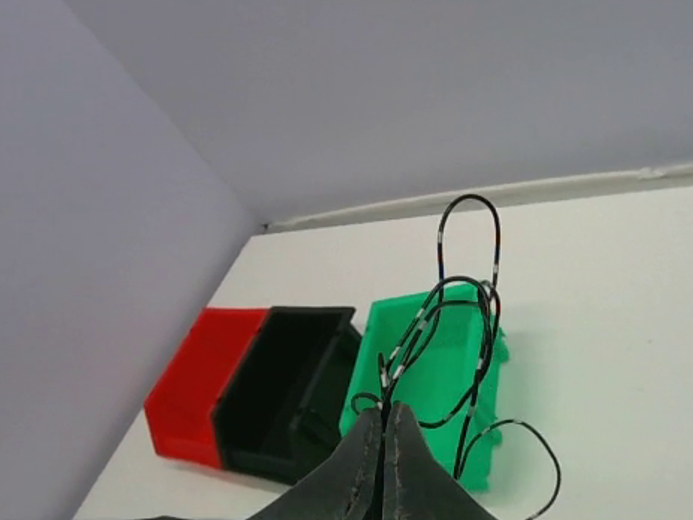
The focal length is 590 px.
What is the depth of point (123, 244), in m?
0.803
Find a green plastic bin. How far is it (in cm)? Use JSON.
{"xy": [438, 380], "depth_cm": 58.3}
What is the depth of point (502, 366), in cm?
56.3
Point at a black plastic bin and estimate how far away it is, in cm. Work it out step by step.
Location: (278, 410)
Edges: (266, 477), (300, 309)
Apparent span = sqrt((300 - 266)**2 + (477 - 309)**2) = 171 px
Physical span ~ 17.7 cm
Depth = focal length * physical span / apparent span = 590 * 17.7 / 171 = 61.1 cm
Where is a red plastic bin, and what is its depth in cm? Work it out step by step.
Location: (182, 399)
Edges: (175, 458), (221, 308)
Apparent span = sqrt((221 - 175)**2 + (458 - 308)**2) = 157 px
Physical span ~ 18.1 cm
Depth = focal length * physical span / apparent span = 590 * 18.1 / 157 = 68.0 cm
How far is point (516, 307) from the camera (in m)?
0.602
